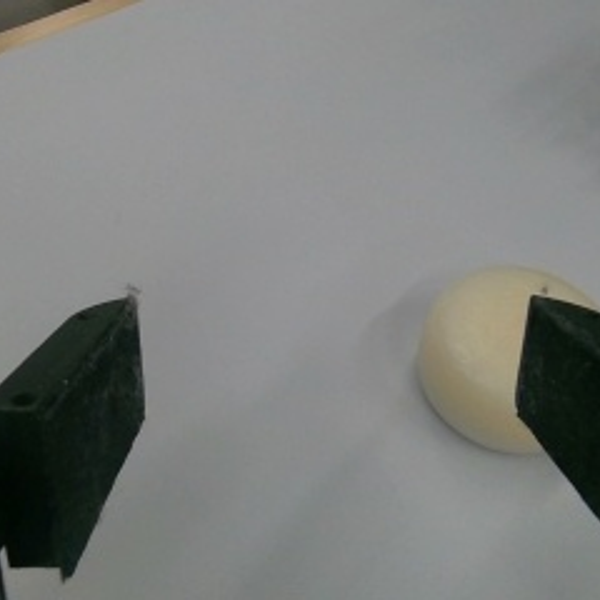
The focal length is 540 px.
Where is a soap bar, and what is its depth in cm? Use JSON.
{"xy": [468, 361], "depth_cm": 18.0}
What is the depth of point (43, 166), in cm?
29.3
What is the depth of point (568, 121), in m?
0.321
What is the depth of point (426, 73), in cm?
35.0
